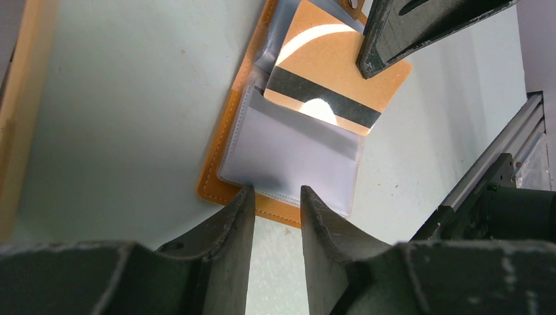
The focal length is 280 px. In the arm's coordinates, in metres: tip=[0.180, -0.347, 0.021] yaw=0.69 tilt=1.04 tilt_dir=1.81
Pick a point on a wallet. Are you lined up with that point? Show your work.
Wallet: pixel (332, 140)
Spot straight below the gripper: (271, 191)
Error right in the image ≈ 0.045 m
Error up in the image ≈ 0.029 m
Image right, in the arm's axes = (cos(yaw), sin(yaw)) = (cos(0.69), sin(0.69)) = (0.771, 0.637)
Image up, in the arm's axes = (-sin(yaw), cos(yaw)) = (-0.637, 0.771)
Move = error right · image right + error up · image up = 0.045 · (0.771, 0.637) + 0.029 · (-0.637, 0.771) = (0.016, 0.051) m
Target = tip + move = (0.180, -0.347) + (0.016, 0.051) = (0.196, -0.296) m
Distance to move = √(0.016² + 0.051²) = 0.053 m
Lined up (within 0.02 m)? 0.053 ≥ 0.02, so no
